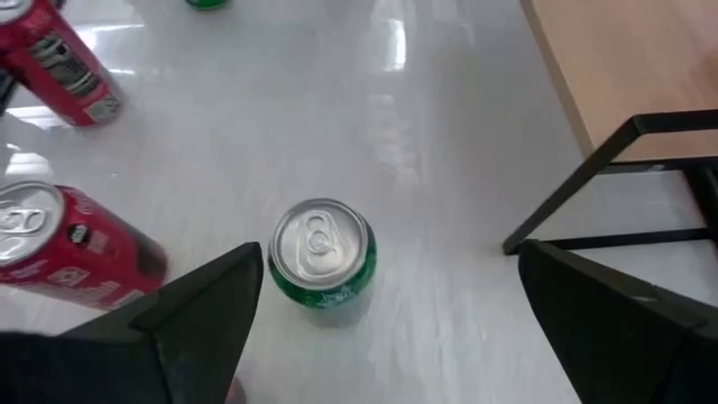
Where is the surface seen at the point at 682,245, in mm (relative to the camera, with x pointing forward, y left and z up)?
(337, -305, -40)

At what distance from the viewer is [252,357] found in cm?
29.2

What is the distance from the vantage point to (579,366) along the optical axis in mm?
83

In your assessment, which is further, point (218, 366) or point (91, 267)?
point (91, 267)

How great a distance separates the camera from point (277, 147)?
382mm

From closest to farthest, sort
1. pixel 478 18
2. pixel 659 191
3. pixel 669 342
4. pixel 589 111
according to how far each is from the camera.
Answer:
pixel 669 342, pixel 589 111, pixel 659 191, pixel 478 18

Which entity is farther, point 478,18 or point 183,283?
point 478,18

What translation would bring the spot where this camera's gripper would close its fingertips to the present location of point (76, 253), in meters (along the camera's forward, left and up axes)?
(0.110, 0.181, -0.012)

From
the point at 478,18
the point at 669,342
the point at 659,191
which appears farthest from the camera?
the point at 478,18

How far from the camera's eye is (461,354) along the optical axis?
295 millimetres

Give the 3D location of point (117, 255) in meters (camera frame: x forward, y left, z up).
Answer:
(0.249, 0.166, -0.037)

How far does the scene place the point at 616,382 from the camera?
0.07 metres

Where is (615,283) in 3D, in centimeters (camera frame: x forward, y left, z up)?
(7.5, -5.4, -1.7)

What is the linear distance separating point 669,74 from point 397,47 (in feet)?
0.94

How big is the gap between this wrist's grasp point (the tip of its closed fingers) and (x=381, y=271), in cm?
22.0

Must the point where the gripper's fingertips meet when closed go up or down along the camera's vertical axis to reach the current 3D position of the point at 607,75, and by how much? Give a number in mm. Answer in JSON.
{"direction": "up", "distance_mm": 100}

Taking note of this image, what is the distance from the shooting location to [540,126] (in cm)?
39.8

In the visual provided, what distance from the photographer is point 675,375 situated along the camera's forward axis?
6.1 cm

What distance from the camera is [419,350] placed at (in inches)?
11.64

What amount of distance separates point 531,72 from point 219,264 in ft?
1.50

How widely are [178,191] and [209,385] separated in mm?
320

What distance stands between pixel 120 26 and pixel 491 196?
0.50 meters

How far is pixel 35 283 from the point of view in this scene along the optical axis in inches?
8.37

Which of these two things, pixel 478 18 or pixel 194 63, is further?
pixel 478 18

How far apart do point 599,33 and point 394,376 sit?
11.52 inches

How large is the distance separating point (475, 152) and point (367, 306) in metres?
0.20

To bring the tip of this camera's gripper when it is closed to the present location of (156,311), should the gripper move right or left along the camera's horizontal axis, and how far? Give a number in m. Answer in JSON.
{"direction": "left", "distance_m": 0.047}
